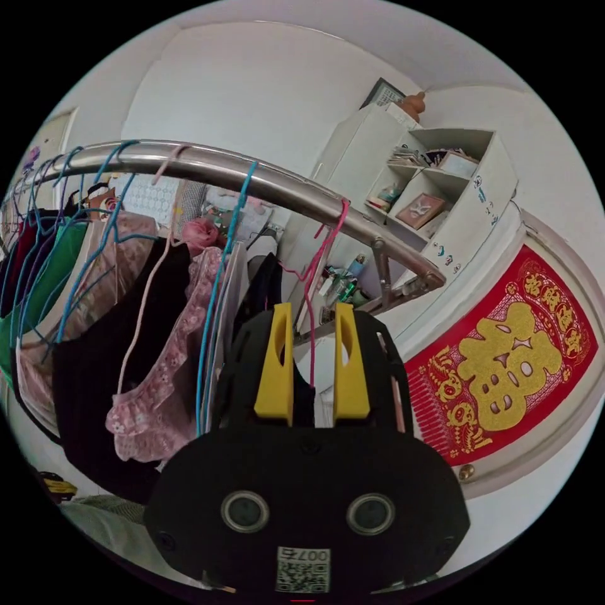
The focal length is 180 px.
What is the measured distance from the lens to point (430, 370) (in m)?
0.749

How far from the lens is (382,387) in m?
0.065

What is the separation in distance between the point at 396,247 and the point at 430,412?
92.8cm

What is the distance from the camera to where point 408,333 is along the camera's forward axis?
0.861 meters

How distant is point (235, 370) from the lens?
7.3cm

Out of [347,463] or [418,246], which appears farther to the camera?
[418,246]

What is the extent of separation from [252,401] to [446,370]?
3.255 ft

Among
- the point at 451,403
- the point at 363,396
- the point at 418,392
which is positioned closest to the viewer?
the point at 363,396

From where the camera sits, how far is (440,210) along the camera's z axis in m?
0.606

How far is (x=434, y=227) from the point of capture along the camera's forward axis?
58.7cm

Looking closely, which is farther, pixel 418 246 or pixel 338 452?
pixel 418 246

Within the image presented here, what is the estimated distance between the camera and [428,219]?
0.645m

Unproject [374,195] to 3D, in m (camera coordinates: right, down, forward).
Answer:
(0.477, -0.769, 1.007)

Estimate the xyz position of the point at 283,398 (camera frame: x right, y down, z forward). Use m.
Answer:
(-0.008, 0.035, 0.064)

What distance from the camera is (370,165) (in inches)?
35.14

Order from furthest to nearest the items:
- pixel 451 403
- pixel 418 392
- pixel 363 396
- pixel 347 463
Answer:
pixel 418 392 > pixel 451 403 > pixel 363 396 > pixel 347 463

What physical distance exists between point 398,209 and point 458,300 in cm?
56.9

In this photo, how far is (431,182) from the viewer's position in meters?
0.625

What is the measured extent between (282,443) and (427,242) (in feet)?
2.594

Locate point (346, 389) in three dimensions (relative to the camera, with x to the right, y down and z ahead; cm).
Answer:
(1.7, 3.2, 6.6)

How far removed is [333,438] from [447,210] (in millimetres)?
990

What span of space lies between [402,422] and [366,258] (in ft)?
4.043

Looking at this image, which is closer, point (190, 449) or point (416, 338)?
point (190, 449)
